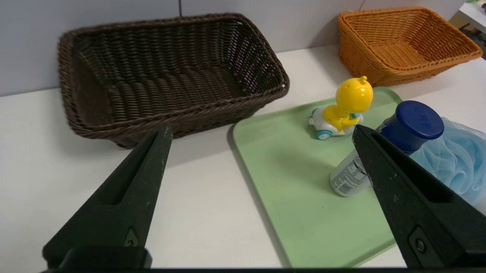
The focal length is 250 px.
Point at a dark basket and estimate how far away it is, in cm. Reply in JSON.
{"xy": [184, 71], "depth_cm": 47.4}
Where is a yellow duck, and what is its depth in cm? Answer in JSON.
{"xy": [355, 89], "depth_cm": 35.7}
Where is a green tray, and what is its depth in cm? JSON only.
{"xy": [333, 231], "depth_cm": 35.1}
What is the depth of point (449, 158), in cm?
32.5
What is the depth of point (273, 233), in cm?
34.1
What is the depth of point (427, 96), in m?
0.56
